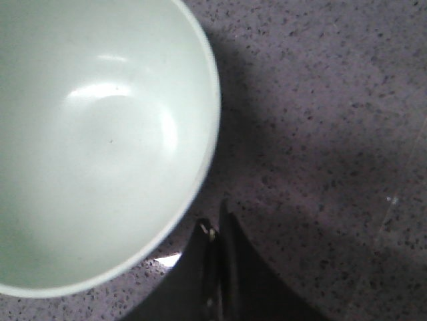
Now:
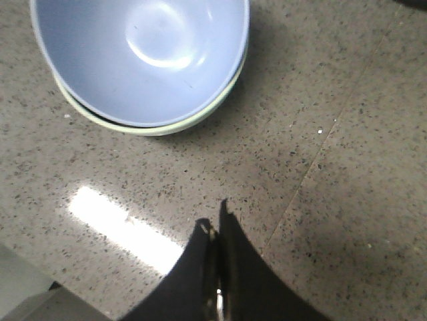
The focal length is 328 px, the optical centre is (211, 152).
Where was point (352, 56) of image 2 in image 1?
[408, 85]
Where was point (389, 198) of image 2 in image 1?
out of view
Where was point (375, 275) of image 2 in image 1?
out of view
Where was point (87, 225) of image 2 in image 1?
out of view
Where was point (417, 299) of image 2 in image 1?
out of view
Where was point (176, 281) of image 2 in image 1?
on the gripper
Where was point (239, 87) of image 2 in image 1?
[227, 155]
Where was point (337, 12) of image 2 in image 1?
[373, 14]
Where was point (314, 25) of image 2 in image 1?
[337, 40]
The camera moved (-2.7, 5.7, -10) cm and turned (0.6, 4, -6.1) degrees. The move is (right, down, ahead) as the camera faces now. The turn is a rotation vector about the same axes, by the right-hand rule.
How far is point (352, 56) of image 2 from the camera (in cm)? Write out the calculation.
Same point in image 1: (408, 85)
Lens distortion: small
With the camera's turn undone = (408, 85) rotated by (-0.6, -4, 6.1) degrees = (383, 110)
Shift in y = 110 - 56 = 54 px
Pixels from centre = 110 - 152 = -42 px
Depth = (focal length * move down - pixels from centre * move ahead) / shift = (328 * 5.7 - (-42) * (-10)) / 54 = (1869.6 - 420) / 54 = 1449.6 / 54 = 26.8 cm
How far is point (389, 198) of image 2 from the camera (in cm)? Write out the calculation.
Same point in image 1: out of view, so can't triangulate
Estimated depth: about 24.2 cm
